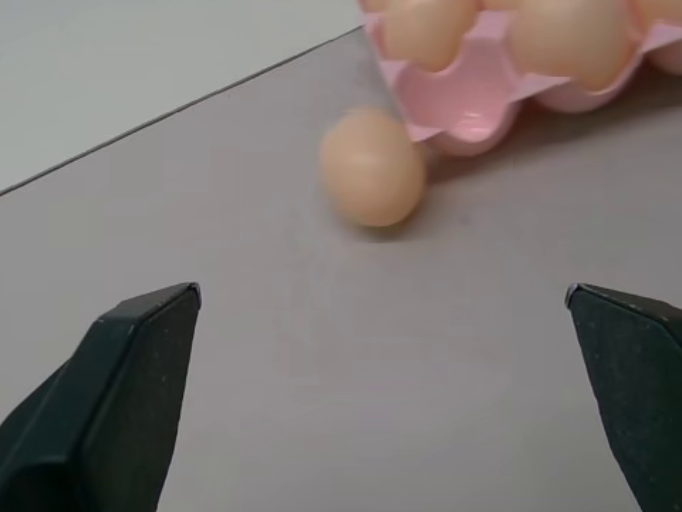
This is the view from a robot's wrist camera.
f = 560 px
Q1. I'd like to know which is nearer the camera: the surface at (628, 461) or the surface at (402, 359).
A1. The surface at (628, 461).

Q2. How much farther from the camera is the surface at (661, 27) than the surface at (615, 312)?
A2. by 11.1 cm

Q3. How far away from the viewer does the surface at (408, 43) sit?
A3. Somewhere near 23.6 cm.

Q4. Identify the one closer to the camera: the surface at (242, 132) or the surface at (681, 455).
A4. Closer: the surface at (681, 455)

